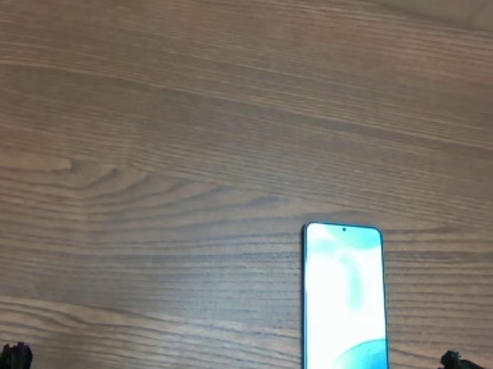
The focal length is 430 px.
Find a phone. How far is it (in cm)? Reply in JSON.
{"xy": [347, 349], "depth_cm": 36.6}
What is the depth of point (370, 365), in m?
0.36
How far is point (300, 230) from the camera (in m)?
0.40
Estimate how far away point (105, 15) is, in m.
0.42
